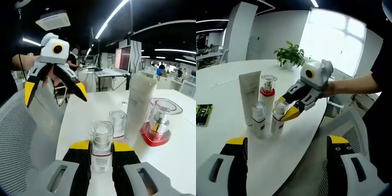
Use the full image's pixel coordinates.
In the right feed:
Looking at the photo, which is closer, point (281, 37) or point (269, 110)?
point (269, 110)

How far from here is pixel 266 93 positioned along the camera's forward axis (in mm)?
223

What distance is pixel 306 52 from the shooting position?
2280 millimetres

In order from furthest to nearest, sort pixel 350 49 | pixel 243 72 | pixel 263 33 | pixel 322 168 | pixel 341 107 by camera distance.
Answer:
pixel 263 33 → pixel 350 49 → pixel 341 107 → pixel 243 72 → pixel 322 168

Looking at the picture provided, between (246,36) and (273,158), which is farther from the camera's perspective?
(246,36)

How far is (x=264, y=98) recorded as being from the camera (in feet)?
0.740

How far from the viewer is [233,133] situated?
207mm

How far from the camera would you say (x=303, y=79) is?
0.841 feet

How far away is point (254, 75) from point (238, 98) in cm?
25.8

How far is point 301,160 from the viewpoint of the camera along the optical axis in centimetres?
21.2

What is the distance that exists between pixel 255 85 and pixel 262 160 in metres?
0.197

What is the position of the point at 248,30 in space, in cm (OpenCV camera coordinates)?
(-148.4, -229.0, 192.3)

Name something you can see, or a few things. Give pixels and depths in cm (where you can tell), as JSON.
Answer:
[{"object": "green packet", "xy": [199, 114]}, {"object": "tall white tube", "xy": [250, 96], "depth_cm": 17.9}, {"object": "red-collared pump bottle", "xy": [268, 87], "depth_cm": 22.4}, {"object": "potted plant", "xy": [290, 53], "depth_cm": 89.6}]

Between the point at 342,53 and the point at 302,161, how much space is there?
2478 mm

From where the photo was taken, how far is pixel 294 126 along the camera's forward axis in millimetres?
322

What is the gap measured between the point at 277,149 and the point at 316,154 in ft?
0.436

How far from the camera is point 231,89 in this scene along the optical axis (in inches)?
15.25

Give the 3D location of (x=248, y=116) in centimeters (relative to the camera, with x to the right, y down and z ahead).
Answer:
(-11.9, 4.9, 20.4)
